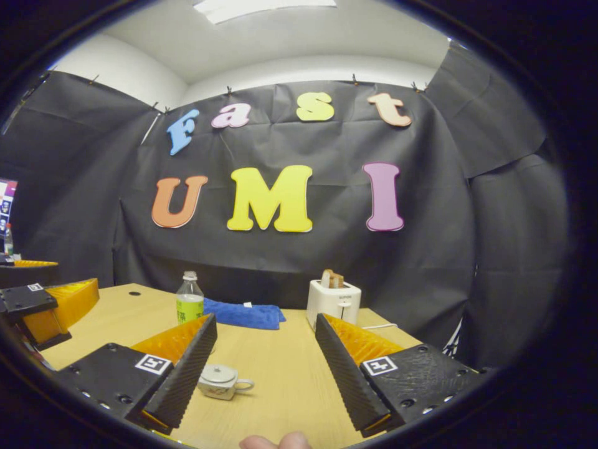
Seen from the camera, the point at [396, 335] lies at a depth of 506 millimeters.
Measured in 3D, the distance from the point at [396, 335] to the point at [314, 237] is 510 millimeters.
The point at [314, 237] and the point at [305, 97] differ in depth, and the closer of them is the point at [314, 237].
